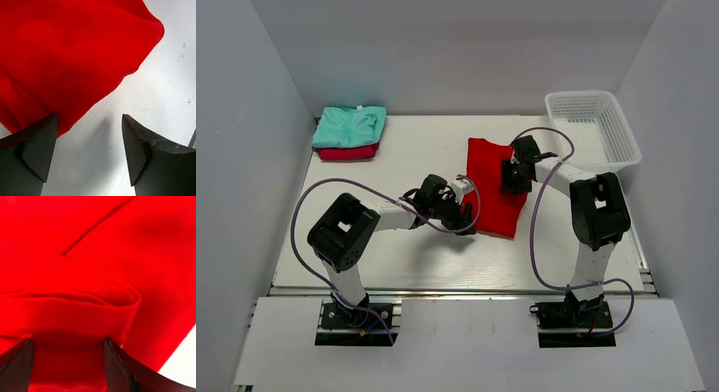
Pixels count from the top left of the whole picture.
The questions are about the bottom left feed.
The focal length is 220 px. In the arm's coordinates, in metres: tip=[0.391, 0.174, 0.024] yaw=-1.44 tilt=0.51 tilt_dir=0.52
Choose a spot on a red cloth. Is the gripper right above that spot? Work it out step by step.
Red cloth: pixel (66, 254)
Spot straight below the gripper: (68, 343)
Gap right in the picture ≈ -0.003 m
Gap up in the picture ≈ 0.058 m
Picture right, in the arm's axes = (cos(yaw), sin(yaw)) = (cos(-1.44), sin(-1.44)) = (0.130, -0.991)
Picture up, in the arm's axes = (-sin(yaw), cos(yaw)) = (0.991, 0.130)
Move = gap right * picture right + gap up * picture up = -0.003 * (0.130, -0.991) + 0.058 * (0.991, 0.130) = (0.057, 0.011) m
New position = tip + move = (0.391, 0.174) + (0.057, 0.011) = (0.448, 0.185) m
Length of the move = sqrt(0.057^2 + 0.011^2) = 0.058 m
Lined up (within 0.02 m)? 0.058 >= 0.02, so no
